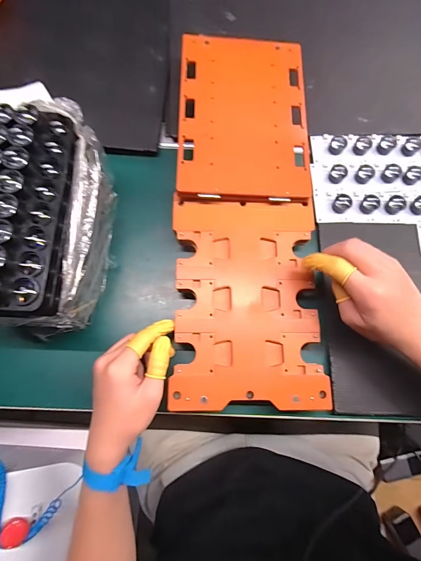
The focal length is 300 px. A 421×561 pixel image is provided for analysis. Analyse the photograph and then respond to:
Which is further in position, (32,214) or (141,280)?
(141,280)

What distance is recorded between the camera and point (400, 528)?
745 mm

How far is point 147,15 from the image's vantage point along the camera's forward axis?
448 millimetres

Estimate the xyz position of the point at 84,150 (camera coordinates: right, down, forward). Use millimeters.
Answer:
(-130, -135, 312)

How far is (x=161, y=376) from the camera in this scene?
0.999 feet

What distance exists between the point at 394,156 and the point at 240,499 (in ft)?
1.645

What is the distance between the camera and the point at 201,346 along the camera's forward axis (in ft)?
1.081

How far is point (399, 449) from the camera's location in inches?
30.68

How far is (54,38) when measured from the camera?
450 millimetres

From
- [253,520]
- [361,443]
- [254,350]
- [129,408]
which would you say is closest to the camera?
[129,408]

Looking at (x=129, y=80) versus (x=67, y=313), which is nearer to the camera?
(x=67, y=313)

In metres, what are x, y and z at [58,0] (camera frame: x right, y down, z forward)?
(-0.226, -0.416, 0.450)

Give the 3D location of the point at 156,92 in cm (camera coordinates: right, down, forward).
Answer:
(-7.7, -27.0, 43.4)

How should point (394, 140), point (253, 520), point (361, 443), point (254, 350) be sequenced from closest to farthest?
point (254, 350) → point (253, 520) → point (394, 140) → point (361, 443)

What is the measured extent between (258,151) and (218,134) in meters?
0.054

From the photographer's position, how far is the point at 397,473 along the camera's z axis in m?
0.770

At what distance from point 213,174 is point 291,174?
9.3 cm

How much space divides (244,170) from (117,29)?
0.315 m

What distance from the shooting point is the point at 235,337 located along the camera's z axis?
33.2 centimetres

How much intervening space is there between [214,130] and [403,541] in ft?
3.299

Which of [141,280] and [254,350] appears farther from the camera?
[141,280]

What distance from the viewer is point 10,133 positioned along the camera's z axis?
0.276 meters

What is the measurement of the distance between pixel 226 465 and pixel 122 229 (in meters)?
0.359
